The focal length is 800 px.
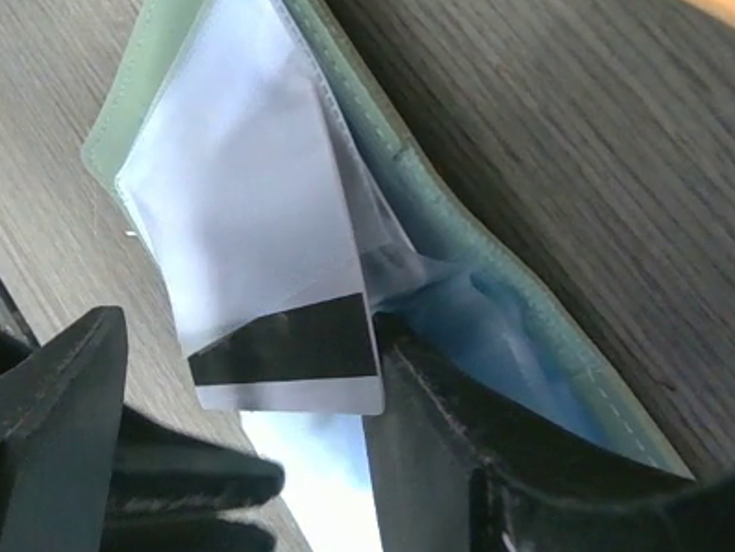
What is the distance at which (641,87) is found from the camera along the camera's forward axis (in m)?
0.105

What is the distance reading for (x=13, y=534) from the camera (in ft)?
0.256

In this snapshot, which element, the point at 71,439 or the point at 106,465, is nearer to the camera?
the point at 71,439

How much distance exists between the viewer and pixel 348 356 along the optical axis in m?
0.136

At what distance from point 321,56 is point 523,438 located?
0.070 m

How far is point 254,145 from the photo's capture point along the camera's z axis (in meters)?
0.143

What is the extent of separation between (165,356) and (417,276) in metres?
0.120

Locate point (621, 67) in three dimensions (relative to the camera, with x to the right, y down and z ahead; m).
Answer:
(0.032, -0.027, 0.106)

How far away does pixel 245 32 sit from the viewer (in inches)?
5.41

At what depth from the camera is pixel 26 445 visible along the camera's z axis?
8.2cm

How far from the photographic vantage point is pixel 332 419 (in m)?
0.158

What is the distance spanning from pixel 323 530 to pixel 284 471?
0.018 meters

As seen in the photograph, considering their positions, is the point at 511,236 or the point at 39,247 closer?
the point at 511,236

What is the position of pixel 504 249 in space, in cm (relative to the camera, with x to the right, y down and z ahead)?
(2.0, -0.4, 12.6)

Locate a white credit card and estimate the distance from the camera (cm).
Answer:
(256, 184), 14.4 cm

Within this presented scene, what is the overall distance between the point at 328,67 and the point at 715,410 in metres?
0.075

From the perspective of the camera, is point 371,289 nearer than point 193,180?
Yes

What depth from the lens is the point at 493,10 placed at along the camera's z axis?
113mm
